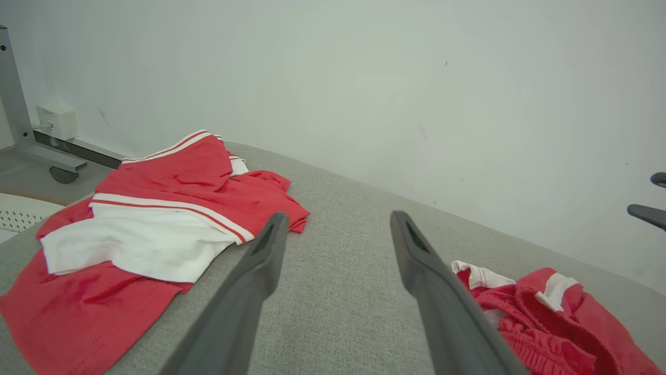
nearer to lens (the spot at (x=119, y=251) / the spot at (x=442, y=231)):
the spot at (x=119, y=251)
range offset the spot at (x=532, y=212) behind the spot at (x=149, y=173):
45 centimetres
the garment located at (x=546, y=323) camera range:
19 centimetres
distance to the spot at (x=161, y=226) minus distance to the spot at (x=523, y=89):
-38 centimetres
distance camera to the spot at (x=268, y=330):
18 centimetres
